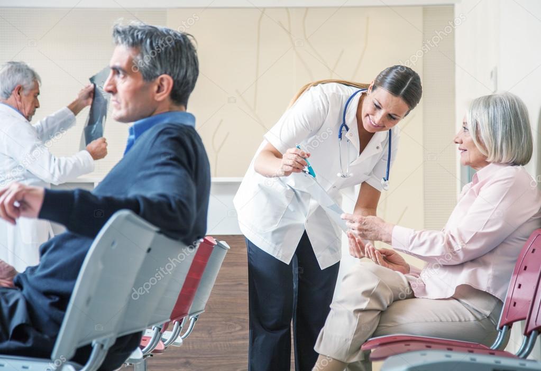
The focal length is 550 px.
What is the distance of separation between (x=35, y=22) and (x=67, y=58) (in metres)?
0.30

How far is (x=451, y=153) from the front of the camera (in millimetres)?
3389

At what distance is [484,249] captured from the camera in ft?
4.19

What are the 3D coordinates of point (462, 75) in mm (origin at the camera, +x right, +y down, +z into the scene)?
(1130, -644, 3219)

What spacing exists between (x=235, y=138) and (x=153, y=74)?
237cm

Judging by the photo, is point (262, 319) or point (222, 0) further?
point (222, 0)

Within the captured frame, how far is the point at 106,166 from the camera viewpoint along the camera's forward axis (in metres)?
3.45

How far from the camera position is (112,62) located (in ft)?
3.32

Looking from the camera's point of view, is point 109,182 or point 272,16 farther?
point 272,16

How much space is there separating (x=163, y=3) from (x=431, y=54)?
170cm

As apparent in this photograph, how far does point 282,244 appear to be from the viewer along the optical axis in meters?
1.66

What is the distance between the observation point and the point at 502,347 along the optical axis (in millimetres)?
1274

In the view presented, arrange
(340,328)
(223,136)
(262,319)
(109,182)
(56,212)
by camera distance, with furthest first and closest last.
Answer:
(223,136) → (262,319) → (340,328) → (109,182) → (56,212)

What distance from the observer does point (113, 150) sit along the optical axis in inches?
135

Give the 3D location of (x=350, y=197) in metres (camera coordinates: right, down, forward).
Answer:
(0.38, 0.06, 2.56)

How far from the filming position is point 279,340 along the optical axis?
66.5 inches

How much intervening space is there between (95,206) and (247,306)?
1.59 m

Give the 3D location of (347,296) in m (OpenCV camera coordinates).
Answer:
(0.18, 0.27, 1.32)

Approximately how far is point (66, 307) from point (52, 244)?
11 centimetres

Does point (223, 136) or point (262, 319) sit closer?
point (262, 319)

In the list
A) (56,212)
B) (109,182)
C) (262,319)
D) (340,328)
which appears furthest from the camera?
(262,319)

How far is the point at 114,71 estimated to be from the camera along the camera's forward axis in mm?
1012

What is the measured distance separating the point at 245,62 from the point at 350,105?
186 cm
